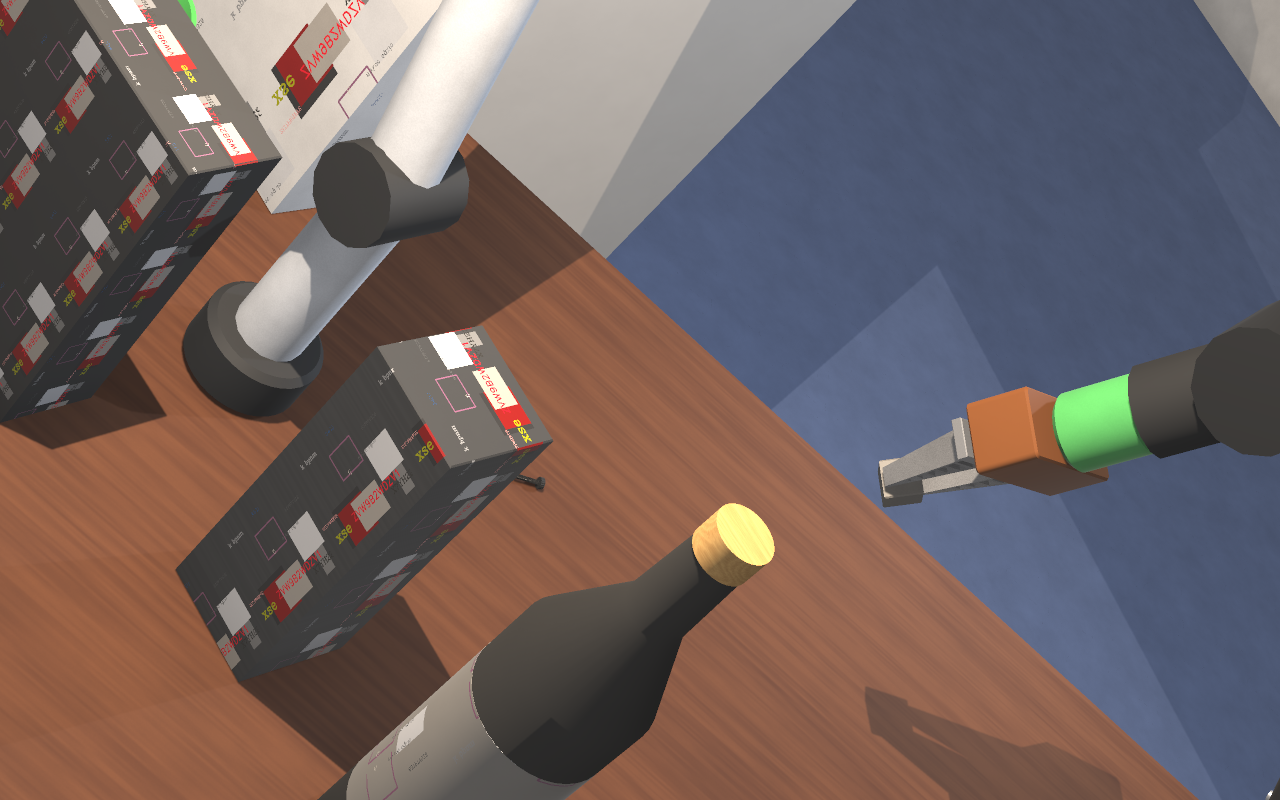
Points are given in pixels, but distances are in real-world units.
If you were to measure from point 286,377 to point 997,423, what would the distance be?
0.374 metres

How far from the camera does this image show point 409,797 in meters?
1.090

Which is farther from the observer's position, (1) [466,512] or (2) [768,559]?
(1) [466,512]

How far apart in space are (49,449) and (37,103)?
0.182 metres

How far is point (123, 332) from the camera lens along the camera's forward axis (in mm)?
1178

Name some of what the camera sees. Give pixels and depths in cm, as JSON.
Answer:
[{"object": "box", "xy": [362, 499], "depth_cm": 110.2}]

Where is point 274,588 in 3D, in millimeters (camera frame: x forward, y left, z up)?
(1151, 176, -91)

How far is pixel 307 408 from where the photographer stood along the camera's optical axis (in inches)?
51.94

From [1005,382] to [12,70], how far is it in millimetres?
2220

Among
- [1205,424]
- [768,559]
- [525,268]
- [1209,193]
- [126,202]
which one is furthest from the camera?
[1209,193]

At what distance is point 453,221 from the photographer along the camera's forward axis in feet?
4.010

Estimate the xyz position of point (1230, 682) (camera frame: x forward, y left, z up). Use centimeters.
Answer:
(310.3, -76.5, -36.6)

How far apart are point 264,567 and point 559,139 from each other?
1440 mm

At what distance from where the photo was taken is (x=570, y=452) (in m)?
1.431

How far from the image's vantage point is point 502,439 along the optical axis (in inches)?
43.02

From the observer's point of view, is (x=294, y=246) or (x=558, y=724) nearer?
(x=558, y=724)

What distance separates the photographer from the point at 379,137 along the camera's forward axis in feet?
3.873

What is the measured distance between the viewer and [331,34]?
1336 mm
